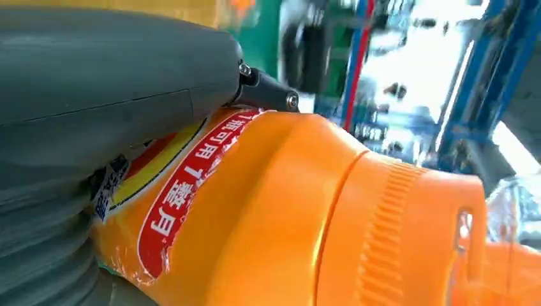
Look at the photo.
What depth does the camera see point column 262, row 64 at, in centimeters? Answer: 70.6 centimeters
